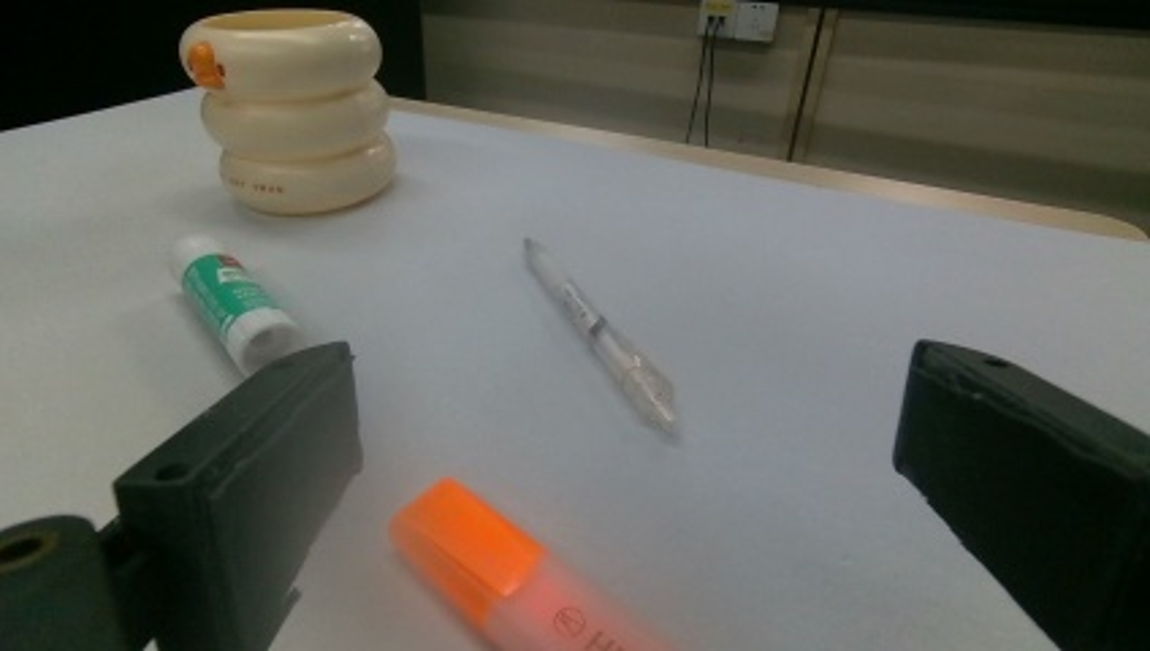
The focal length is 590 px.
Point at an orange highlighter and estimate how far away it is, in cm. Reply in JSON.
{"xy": [522, 568], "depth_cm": 14.4}
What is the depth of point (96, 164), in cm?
41.1
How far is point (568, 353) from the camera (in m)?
0.239
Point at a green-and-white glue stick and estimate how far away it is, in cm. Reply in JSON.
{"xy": [234, 299], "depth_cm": 22.5}
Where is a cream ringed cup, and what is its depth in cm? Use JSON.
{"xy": [288, 107], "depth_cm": 30.6}
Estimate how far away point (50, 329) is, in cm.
25.0
